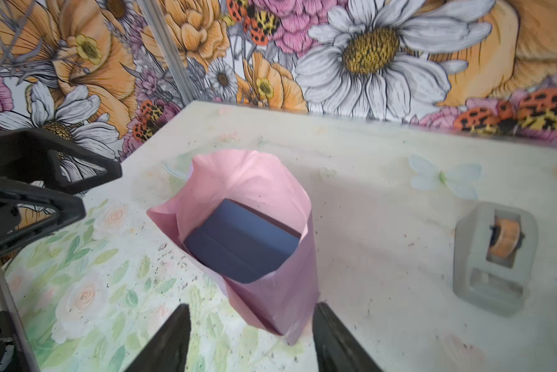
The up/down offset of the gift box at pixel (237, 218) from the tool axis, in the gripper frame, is 4.6 cm down.
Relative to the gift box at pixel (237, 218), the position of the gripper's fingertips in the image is lower.
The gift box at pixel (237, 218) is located 15.4 cm from the end effector's fingertips.
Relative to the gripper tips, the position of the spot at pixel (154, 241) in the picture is higher.
